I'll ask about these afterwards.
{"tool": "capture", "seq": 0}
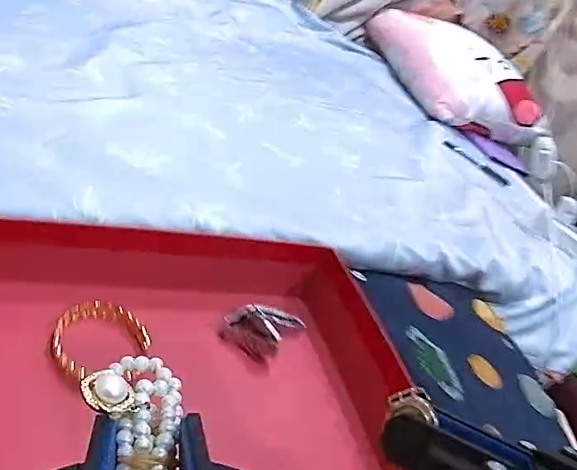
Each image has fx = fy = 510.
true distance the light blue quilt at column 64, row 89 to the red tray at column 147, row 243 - 230mm
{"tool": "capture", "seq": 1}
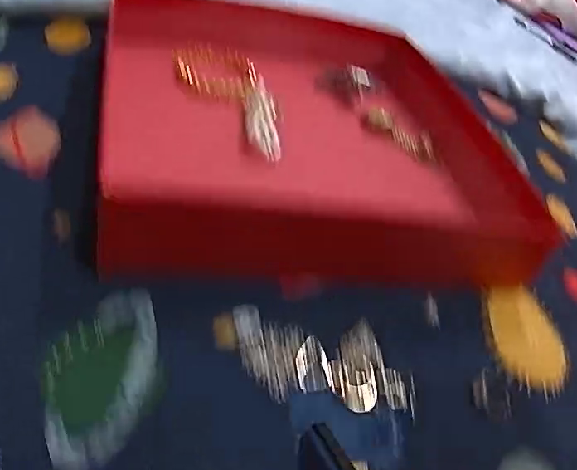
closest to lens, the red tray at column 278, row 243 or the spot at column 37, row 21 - The red tray at column 278, row 243
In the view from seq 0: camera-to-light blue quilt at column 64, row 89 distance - 433mm
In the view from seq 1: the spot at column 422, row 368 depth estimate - 228mm
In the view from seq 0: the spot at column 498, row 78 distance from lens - 986mm
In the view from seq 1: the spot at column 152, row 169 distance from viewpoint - 261mm
